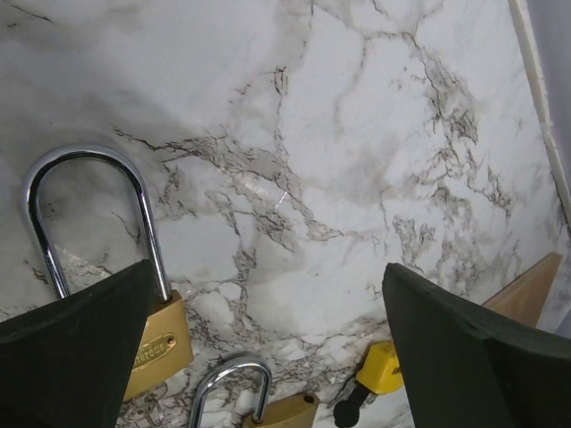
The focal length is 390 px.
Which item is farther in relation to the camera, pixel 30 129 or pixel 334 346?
pixel 334 346

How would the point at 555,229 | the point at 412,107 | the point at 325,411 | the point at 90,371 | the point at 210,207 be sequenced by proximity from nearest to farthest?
the point at 90,371
the point at 210,207
the point at 412,107
the point at 325,411
the point at 555,229

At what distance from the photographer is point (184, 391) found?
0.233 meters

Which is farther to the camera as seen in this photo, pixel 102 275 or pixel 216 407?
pixel 216 407

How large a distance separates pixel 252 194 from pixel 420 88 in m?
0.134

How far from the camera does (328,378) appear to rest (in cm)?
32.5

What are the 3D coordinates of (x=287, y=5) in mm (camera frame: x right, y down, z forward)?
(1, -95, 177)

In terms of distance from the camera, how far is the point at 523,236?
18.06 inches

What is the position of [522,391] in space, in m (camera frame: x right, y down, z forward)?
(0.041, 0.031, 0.065)

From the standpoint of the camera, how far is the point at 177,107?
16.5 cm

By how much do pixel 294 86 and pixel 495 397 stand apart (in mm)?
162

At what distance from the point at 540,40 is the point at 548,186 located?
19.8cm

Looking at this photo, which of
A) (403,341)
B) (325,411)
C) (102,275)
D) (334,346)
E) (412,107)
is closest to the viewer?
(403,341)

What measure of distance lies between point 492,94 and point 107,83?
0.923ft

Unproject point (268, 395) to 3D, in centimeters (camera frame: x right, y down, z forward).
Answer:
(-1.2, 12.7, 26.5)

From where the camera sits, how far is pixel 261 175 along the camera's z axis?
0.204 m

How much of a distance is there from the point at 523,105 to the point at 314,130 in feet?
0.764

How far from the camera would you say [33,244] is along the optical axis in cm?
15.2

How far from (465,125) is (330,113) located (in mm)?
141

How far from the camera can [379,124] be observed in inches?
9.51

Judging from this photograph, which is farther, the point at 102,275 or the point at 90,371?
the point at 102,275

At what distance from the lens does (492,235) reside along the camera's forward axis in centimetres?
40.7

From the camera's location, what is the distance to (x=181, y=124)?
17.0 cm
